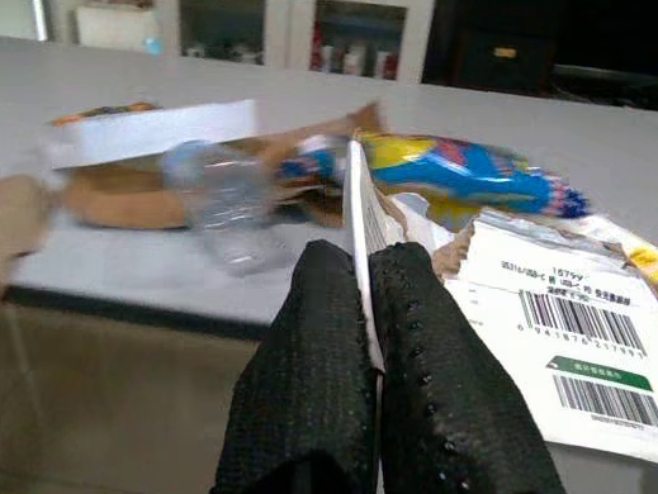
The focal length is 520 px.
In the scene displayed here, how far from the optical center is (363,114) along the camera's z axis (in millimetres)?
457

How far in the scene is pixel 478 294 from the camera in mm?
136

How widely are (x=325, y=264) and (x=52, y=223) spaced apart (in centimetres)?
31.6

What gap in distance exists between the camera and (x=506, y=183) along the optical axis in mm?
309

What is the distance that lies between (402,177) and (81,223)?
8.45 inches

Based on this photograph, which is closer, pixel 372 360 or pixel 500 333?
pixel 372 360

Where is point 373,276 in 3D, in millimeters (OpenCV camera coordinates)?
(7, 5, 86)

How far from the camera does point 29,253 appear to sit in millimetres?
308

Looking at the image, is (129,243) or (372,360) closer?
(372,360)

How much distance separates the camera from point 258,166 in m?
0.344

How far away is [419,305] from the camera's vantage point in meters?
0.072

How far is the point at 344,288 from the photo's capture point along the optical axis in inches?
3.02

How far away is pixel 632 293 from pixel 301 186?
0.848 ft

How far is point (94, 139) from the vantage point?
364 mm

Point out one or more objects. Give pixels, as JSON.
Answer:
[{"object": "thin white paper scrap", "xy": [358, 217]}]

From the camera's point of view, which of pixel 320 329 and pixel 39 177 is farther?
pixel 39 177

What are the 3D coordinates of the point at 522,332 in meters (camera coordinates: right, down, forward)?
(0.047, 0.021, 0.127)
